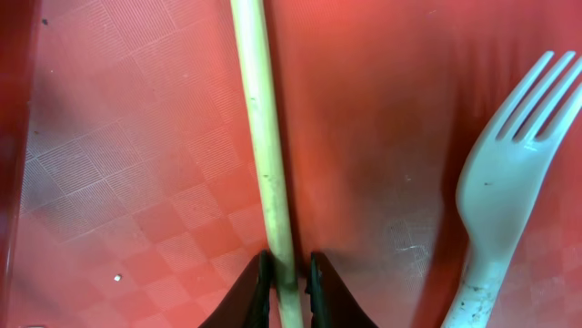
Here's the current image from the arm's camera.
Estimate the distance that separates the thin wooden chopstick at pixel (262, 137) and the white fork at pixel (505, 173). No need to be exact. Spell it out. Seven centimetres.
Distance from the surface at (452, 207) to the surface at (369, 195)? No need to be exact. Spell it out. Three centimetres.
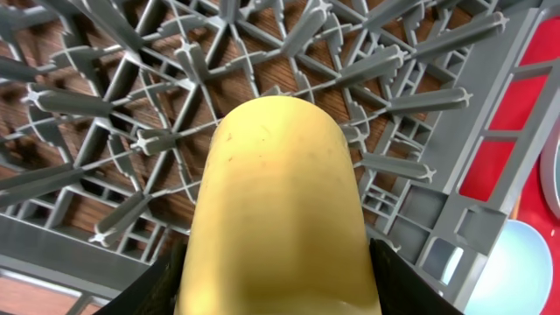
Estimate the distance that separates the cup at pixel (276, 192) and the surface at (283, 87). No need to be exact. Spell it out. Seventeen centimetres.
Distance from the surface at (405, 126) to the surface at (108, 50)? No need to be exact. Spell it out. Twenty-five centimetres.
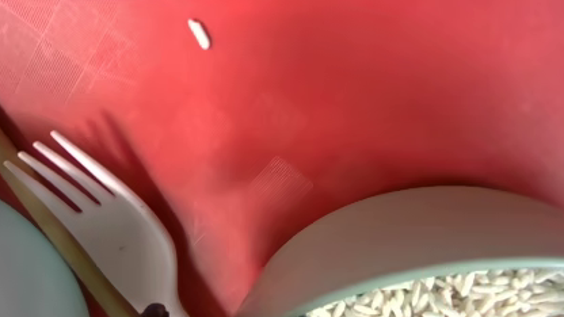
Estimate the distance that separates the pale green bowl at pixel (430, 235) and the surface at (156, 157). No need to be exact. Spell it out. Seven centimetres.
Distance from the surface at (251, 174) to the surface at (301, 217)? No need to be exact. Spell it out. Two centimetres.
